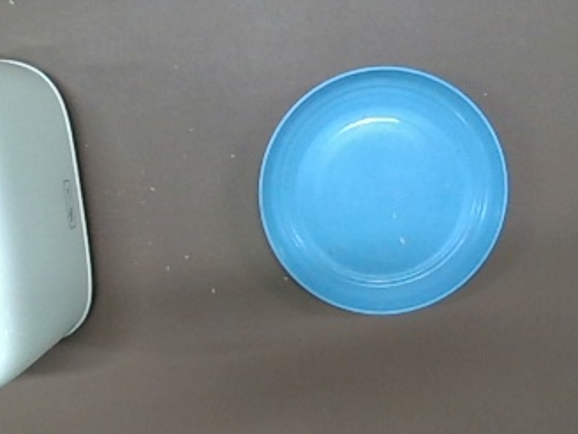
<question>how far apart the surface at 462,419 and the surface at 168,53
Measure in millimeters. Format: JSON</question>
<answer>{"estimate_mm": 400}</answer>
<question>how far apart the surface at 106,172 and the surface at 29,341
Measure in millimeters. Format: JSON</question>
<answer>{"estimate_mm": 171}</answer>
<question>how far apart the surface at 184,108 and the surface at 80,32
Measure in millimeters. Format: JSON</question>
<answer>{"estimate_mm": 103}</answer>
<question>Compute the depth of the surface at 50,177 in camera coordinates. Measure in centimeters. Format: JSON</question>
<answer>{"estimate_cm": 50}</answer>
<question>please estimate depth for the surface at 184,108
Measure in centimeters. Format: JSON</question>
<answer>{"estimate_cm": 56}</answer>
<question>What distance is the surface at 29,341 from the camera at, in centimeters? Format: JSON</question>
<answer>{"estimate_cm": 45}</answer>
